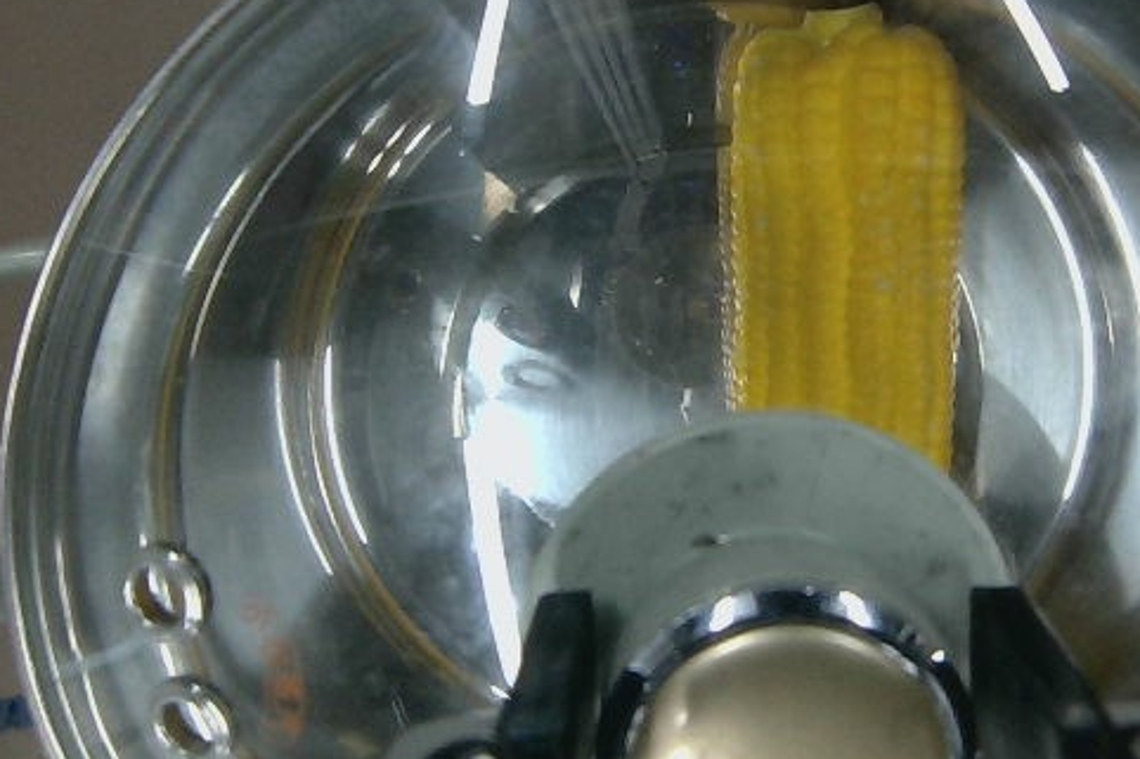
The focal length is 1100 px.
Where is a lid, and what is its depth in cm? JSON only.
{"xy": [391, 273], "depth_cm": 24.4}
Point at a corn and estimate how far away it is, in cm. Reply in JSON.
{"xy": [847, 114], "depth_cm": 20.5}
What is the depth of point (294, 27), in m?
0.170
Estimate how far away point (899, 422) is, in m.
0.217
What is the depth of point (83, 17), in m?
0.293
